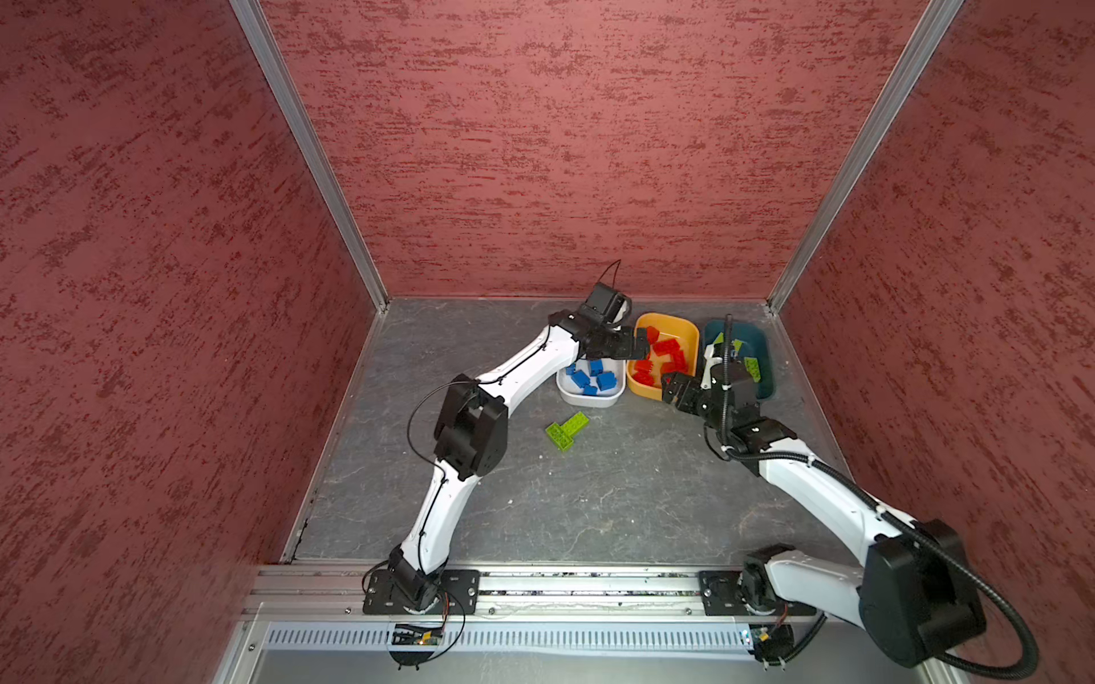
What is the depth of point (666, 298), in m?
1.276
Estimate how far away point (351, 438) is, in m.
0.953
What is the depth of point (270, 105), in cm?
80.3
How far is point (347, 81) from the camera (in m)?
0.815
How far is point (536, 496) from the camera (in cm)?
87.0
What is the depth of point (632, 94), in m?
0.824
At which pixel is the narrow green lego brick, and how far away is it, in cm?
(559, 436), 94.6 cm
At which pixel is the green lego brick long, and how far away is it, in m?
(575, 424), 0.963 m
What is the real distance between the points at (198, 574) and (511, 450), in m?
0.551
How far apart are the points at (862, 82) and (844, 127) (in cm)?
8.6
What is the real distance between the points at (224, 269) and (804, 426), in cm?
123.7
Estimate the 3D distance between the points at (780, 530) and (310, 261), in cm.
115.9
